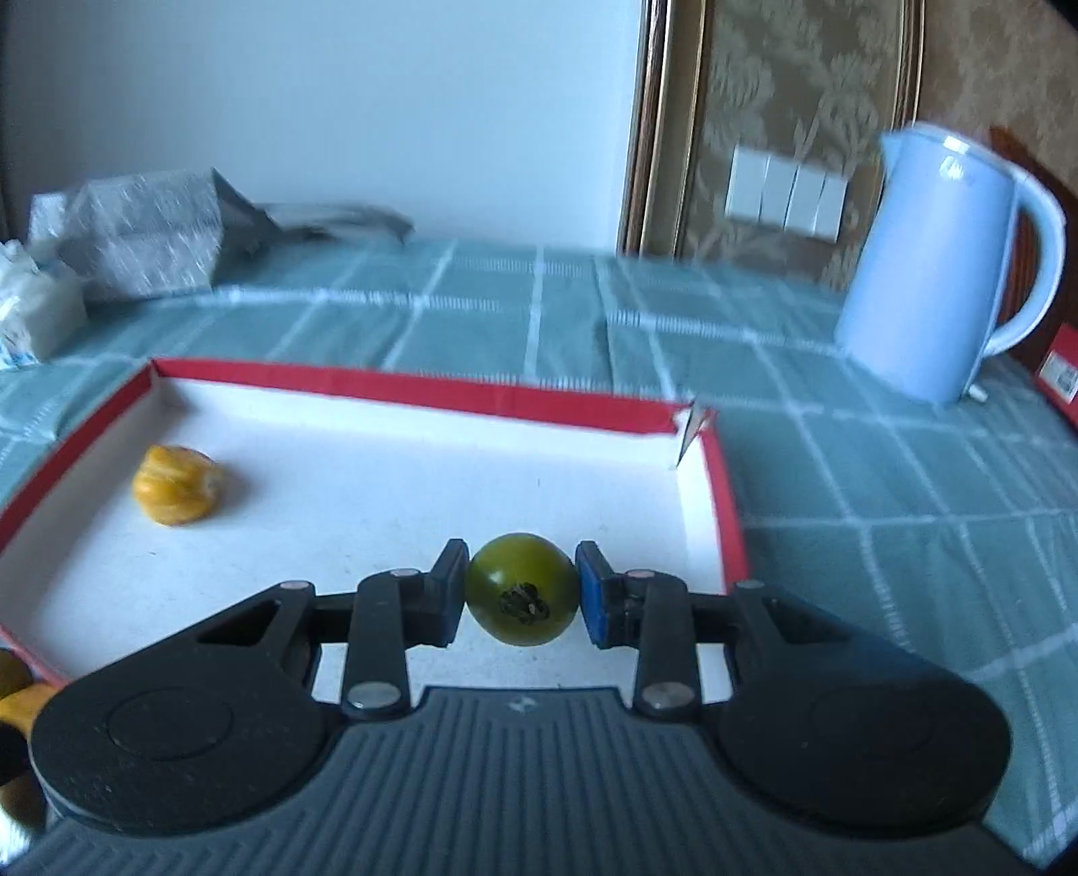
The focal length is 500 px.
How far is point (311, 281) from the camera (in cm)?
41.7
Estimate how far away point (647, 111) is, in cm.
47.5
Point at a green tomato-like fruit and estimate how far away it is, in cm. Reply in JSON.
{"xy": [522, 588], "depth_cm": 11.9}
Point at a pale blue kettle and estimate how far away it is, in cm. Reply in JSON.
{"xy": [918, 317], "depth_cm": 31.4}
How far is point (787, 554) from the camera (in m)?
0.206
